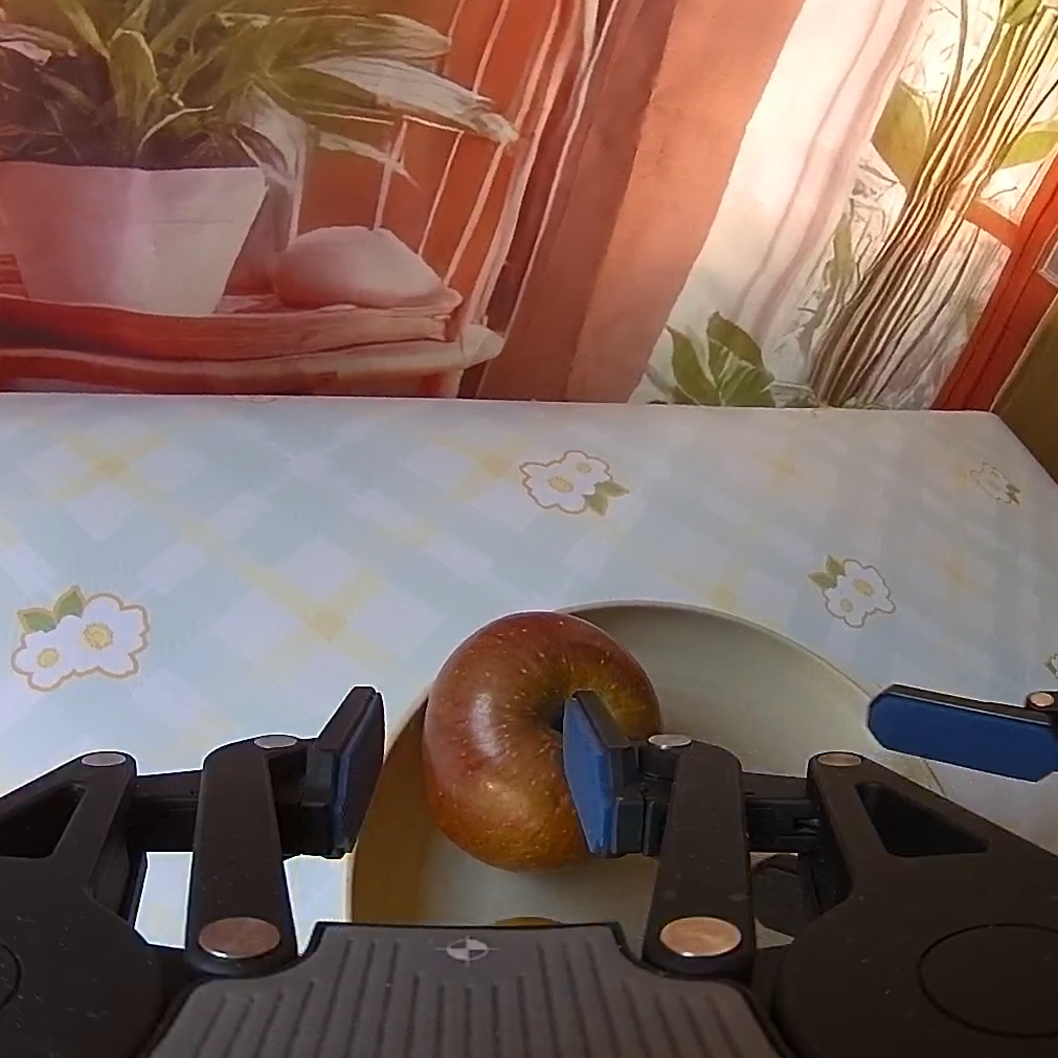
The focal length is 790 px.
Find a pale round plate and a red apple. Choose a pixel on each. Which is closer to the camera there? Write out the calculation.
Pale round plate: pixel (737, 684), depth: about 24.7 cm
Red apple: pixel (498, 798), depth: about 16.9 cm
Compare the depths: 16.9 < 24.7
Closer: red apple
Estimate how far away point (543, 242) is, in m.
0.409
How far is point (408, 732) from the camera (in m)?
0.197
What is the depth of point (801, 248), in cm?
45.2
